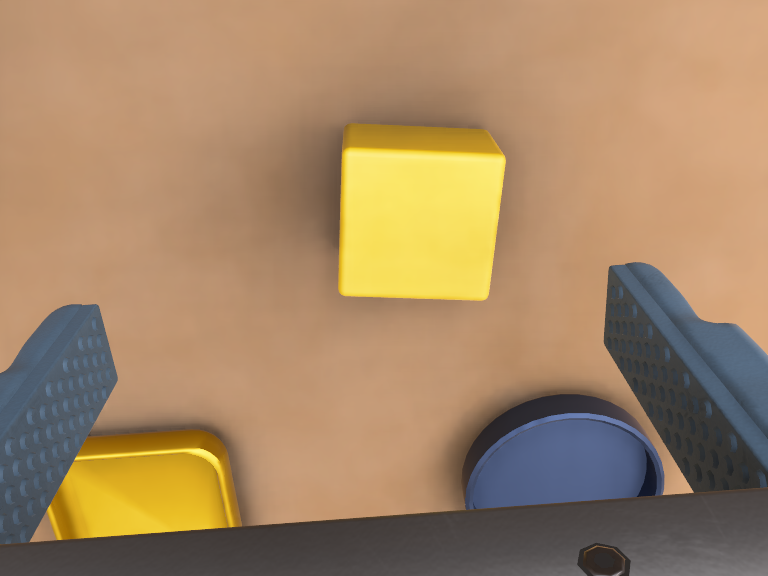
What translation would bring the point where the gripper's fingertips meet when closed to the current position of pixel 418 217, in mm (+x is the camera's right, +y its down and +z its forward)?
(15, -25, 19)

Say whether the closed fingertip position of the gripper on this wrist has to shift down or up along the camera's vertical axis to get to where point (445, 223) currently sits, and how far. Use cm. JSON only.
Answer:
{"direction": "up", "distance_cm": 2.4}

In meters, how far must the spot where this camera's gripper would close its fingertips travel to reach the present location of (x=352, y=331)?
0.065

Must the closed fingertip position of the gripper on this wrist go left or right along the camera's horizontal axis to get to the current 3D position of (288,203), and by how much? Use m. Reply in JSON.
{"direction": "left", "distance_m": 0.021}

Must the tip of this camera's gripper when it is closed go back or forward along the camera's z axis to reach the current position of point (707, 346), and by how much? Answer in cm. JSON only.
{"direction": "back", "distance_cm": 4.0}

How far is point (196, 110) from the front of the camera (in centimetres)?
19.7

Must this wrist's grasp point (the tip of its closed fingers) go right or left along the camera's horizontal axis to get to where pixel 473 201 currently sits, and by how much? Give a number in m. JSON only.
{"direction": "right", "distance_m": 0.028}

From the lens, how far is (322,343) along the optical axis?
0.753 feet

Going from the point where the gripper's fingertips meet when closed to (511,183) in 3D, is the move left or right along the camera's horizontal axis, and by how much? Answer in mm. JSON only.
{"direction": "right", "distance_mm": 42}

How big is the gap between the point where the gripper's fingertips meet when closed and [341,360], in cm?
7.1

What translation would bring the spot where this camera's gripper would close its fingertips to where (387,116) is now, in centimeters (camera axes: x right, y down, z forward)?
(0.7, -5.5, 3.6)

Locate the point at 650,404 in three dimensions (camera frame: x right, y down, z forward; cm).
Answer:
(5.0, 2.2, 13.9)

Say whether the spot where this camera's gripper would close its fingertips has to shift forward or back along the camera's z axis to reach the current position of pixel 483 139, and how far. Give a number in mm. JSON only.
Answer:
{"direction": "forward", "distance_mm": 26}

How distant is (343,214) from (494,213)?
3.8 centimetres

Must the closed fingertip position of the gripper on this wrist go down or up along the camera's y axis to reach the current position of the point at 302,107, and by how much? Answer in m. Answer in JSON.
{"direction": "up", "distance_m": 0.057}

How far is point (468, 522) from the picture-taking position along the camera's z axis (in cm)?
7.4

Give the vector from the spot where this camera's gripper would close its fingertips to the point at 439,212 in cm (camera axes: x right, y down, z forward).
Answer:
(2.0, -2.7, 1.9)

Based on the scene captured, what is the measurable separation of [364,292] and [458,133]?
0.160ft

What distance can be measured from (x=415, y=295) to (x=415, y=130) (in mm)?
44

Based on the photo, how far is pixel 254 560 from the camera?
0.234ft
